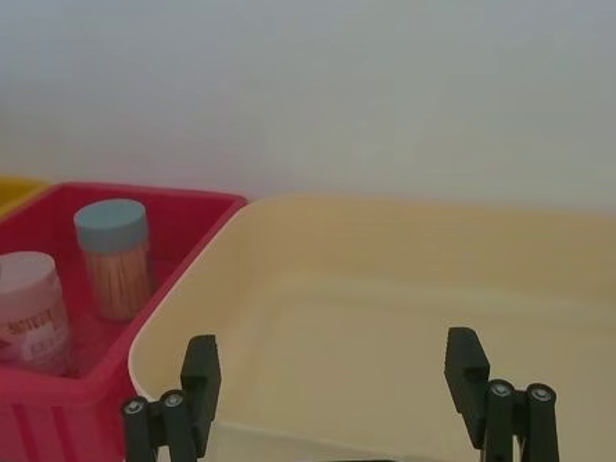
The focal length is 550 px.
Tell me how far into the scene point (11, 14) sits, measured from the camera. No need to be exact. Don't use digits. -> Forty-seven centimetres
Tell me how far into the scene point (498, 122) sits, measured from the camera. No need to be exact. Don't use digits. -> Thirty-nine centimetres
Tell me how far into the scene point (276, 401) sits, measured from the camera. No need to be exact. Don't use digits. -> Thirty-four centimetres
